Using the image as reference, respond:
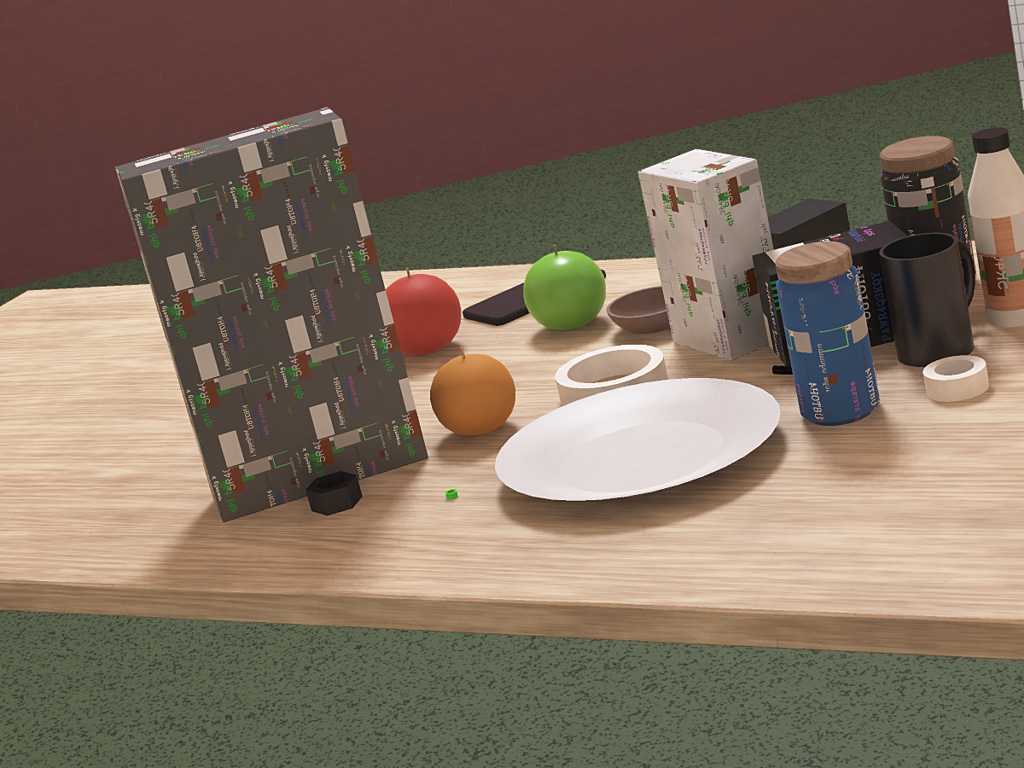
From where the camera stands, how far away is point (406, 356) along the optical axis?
2.129 metres

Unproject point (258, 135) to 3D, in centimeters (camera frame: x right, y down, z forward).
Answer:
(-20.8, -20.4, 176.5)

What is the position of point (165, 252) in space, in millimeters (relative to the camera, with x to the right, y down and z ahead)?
(-282, -107, 1747)

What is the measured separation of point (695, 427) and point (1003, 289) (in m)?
0.296

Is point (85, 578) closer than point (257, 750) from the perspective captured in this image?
Yes

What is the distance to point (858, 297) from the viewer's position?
1699mm

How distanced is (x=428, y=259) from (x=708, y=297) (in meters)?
2.761

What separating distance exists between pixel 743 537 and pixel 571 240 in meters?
2.996

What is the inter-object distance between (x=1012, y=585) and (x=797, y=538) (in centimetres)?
18.5

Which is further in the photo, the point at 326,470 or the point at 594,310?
the point at 594,310

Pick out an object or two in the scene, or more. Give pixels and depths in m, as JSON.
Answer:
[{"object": "plate", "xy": [637, 439], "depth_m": 1.782}, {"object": "jar", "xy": [827, 334], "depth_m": 1.693}]

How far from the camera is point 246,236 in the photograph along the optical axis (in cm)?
176.1

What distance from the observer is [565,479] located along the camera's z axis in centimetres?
173.8

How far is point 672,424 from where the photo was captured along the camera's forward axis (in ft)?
5.892

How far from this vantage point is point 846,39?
5153mm

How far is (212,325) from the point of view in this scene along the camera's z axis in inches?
69.86

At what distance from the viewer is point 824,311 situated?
168.6 cm

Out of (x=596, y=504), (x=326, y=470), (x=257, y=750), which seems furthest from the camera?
(x=257, y=750)
